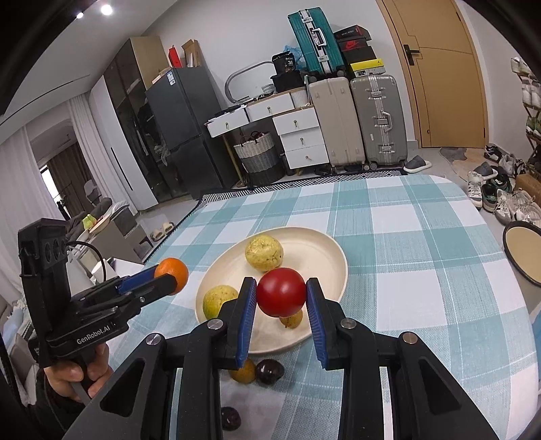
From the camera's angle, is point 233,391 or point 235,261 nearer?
point 233,391

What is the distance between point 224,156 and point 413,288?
2251mm

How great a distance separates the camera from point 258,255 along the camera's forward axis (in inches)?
10.42

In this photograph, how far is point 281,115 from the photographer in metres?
1.595

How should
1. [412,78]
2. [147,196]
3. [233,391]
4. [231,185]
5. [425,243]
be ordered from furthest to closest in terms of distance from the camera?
[147,196] > [231,185] > [412,78] > [425,243] > [233,391]

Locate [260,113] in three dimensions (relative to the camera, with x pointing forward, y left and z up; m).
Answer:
(1.628, 0.175, 1.073)

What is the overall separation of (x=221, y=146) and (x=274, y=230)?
2.062m

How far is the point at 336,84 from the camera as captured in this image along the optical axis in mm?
1271

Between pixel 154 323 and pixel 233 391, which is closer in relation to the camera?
pixel 233 391

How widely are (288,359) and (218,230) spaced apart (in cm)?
33.6

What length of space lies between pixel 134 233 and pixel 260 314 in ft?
5.809

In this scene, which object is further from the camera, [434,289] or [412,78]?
[412,78]

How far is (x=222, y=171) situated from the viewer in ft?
6.950

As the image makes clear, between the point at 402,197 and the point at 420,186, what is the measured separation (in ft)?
0.208

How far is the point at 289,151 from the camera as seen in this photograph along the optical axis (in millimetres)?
1805

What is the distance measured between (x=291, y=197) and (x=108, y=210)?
1.918 metres

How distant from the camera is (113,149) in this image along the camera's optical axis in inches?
92.43

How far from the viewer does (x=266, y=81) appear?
5.607 feet

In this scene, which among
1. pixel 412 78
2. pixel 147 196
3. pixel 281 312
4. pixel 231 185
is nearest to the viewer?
pixel 281 312

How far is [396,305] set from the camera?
0.617 ft

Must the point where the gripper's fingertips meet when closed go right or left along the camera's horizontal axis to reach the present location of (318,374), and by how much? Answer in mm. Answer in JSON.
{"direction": "right", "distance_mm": 35}

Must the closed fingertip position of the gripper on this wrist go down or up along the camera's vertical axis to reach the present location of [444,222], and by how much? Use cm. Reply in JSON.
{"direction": "up", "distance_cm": 5.3}

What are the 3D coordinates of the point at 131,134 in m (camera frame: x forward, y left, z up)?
(2.233, 2.233, 1.480)

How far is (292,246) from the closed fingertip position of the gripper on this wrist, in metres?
0.186

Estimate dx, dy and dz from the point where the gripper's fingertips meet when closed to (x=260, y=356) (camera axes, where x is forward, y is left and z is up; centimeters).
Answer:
(6.2, 2.3, -9.4)

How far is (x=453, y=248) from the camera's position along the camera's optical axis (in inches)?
8.16

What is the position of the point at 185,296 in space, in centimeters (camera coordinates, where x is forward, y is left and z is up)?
(30.6, 15.7, -10.4)
